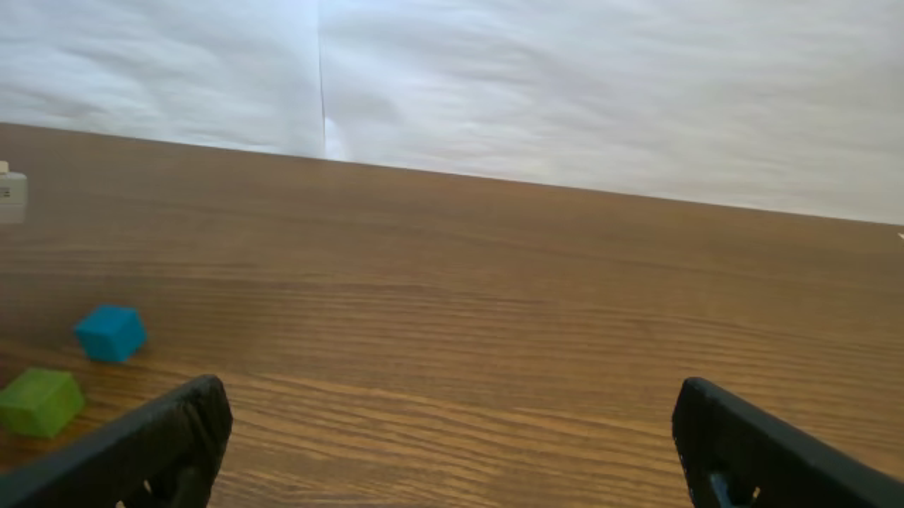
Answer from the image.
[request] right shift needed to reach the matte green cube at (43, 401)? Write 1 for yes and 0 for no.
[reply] 0
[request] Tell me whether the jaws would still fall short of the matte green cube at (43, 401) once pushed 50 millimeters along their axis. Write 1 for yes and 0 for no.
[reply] 1
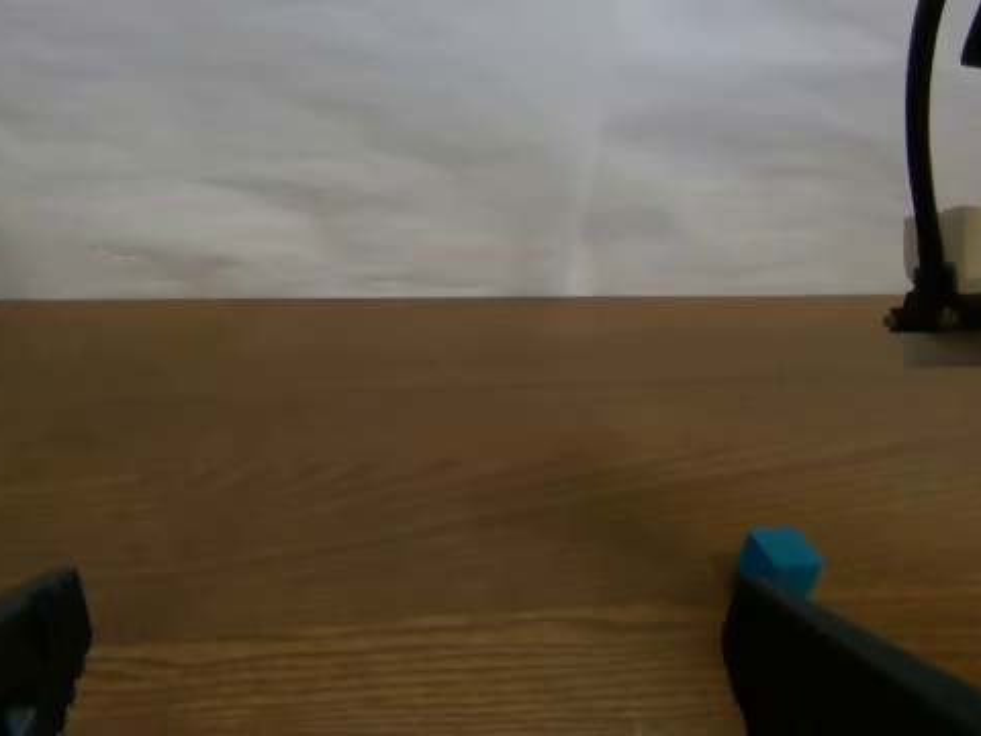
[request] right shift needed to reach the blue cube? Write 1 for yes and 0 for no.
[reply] 1
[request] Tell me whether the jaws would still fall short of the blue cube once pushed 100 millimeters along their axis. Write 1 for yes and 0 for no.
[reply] 1
